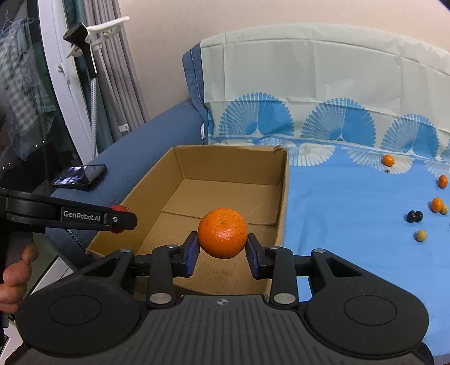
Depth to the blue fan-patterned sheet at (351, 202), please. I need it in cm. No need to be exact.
about 44 cm
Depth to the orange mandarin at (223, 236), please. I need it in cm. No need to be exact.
about 13 cm
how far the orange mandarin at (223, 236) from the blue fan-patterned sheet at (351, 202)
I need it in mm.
about 440 mm
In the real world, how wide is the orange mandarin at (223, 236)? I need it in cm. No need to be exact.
about 3 cm
